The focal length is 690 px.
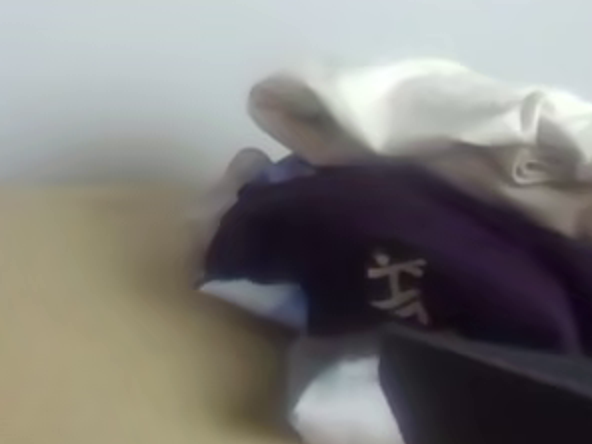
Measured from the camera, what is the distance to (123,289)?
1.337ft

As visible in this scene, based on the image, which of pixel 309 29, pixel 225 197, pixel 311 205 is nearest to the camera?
pixel 311 205

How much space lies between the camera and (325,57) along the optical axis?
0.667m

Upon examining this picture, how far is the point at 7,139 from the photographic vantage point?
2.116 ft

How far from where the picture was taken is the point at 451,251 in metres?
0.271

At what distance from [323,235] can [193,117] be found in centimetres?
38.9

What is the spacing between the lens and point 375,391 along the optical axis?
0.900ft

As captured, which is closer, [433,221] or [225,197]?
[433,221]

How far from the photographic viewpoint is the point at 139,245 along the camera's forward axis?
465 mm

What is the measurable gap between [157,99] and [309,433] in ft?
1.502

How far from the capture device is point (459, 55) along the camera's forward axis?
689mm

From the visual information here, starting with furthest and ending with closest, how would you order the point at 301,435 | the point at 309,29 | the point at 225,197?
1. the point at 309,29
2. the point at 225,197
3. the point at 301,435

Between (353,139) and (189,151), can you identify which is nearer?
(353,139)

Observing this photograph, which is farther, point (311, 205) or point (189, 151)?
point (189, 151)

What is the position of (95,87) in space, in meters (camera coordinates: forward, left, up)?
(0.640, 0.194, 0.131)

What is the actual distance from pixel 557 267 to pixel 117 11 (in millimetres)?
493

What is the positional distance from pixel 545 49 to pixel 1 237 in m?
0.578

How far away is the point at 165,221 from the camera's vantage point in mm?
502

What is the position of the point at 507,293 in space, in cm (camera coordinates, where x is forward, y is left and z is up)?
(25.4, -8.1, -2.7)

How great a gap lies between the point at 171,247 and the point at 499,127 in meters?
0.256

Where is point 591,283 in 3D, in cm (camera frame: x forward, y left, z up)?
(25.3, -11.7, -2.5)

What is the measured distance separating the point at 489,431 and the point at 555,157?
220 mm

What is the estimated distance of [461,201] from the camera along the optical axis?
298 millimetres
